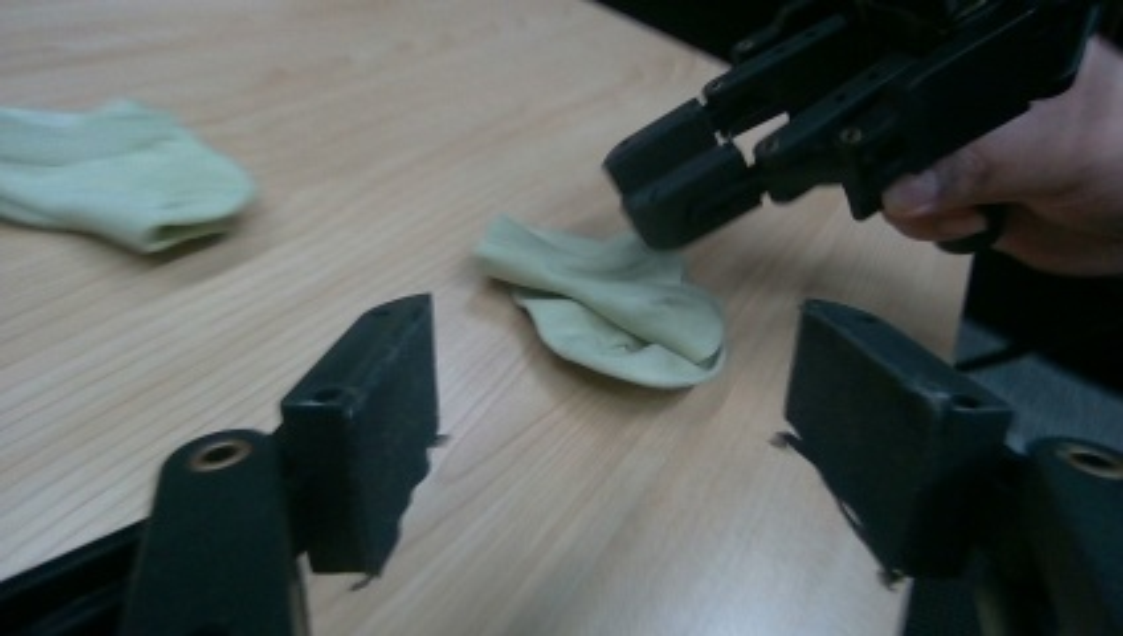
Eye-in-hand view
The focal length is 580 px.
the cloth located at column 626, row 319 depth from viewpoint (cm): 19.8
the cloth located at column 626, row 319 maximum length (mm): 91
